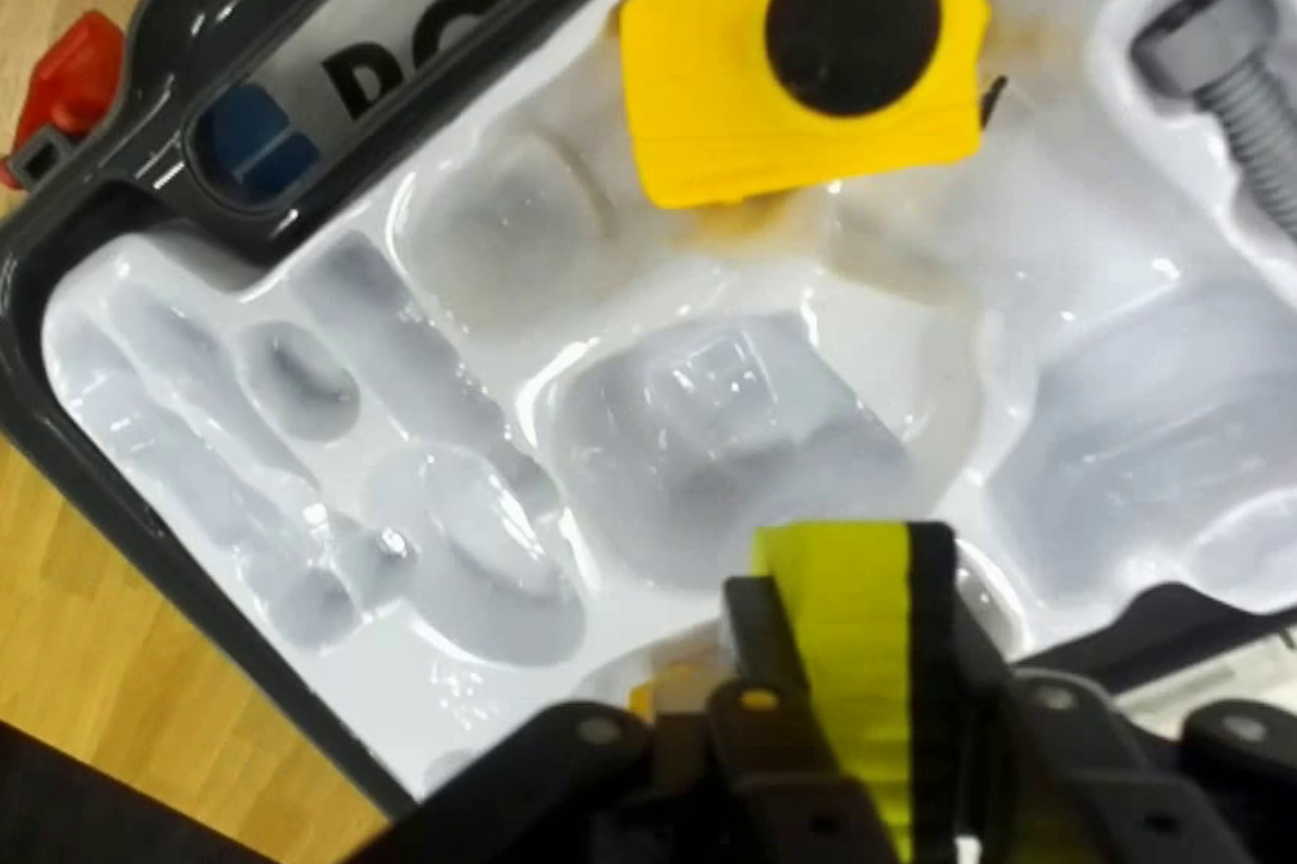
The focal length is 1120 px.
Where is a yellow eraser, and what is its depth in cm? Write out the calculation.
Location: (736, 28)
Endpoints: (626, 94), (979, 49)
Apparent size = sqrt((979 - 626)^2 + (94 - 49)^2) = 356 px
Actual size ≈ 6.0 cm
Depth = focal length * actual size / apparent size = 1120 * 6.0 / 356 = 18.9 cm
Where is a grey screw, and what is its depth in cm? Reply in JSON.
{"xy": [1203, 46], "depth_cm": 17.9}
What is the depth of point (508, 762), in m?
0.114
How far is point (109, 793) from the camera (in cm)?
159.4
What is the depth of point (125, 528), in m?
0.276
